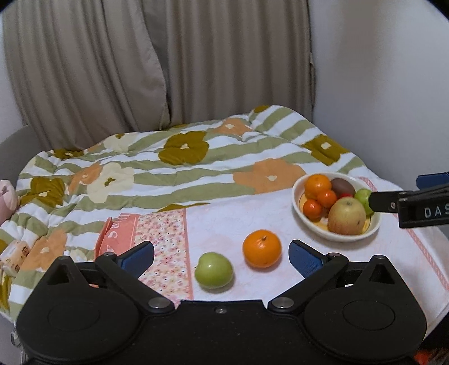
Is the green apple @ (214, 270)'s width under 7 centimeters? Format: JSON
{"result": true}

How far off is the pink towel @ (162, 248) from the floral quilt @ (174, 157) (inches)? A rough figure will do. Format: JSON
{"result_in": 27}

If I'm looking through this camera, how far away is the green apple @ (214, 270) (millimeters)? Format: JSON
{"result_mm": 278}

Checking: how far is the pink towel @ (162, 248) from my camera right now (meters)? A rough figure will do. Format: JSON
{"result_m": 0.37}

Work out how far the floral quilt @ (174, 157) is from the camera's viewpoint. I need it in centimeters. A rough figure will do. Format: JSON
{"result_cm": 98}

